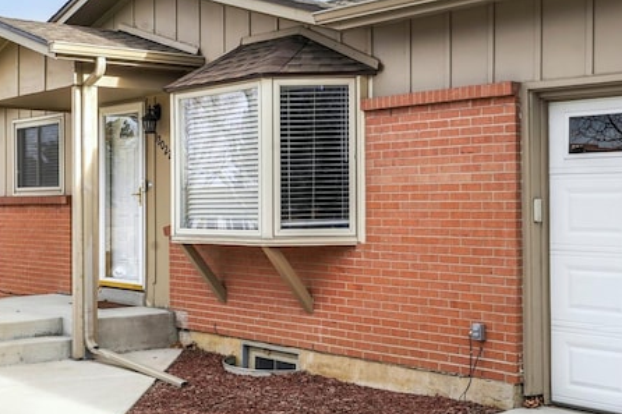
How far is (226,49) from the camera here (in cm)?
800

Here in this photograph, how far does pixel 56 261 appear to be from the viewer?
1023 centimetres

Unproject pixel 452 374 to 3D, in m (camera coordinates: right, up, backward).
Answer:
(1.01, -1.20, -6.06)

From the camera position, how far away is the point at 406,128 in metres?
6.35

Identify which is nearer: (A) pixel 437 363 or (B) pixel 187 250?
(A) pixel 437 363

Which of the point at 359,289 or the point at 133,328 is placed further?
the point at 133,328

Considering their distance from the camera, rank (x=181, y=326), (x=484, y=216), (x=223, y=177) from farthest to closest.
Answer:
1. (x=181, y=326)
2. (x=223, y=177)
3. (x=484, y=216)

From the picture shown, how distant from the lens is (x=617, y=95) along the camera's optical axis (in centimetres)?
545

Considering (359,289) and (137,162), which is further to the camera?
(137,162)

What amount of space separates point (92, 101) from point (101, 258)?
2373mm

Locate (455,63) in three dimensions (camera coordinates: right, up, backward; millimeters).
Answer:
(1047, 1044, -6096)

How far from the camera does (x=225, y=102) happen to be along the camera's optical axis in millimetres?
7003

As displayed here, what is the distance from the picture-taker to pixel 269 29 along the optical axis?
7.56 metres

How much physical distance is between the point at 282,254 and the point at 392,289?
0.94 metres

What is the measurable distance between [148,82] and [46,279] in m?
3.58

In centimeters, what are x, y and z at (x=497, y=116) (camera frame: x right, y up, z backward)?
(128, 63, -581)

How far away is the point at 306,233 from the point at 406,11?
186 centimetres

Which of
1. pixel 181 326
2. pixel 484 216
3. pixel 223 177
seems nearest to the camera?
pixel 484 216

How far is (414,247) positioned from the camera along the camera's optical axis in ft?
20.7

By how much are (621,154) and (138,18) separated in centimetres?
553

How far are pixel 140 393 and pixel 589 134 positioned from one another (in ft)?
12.4

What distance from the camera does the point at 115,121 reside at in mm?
9339

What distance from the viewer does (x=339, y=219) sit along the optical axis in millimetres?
6656
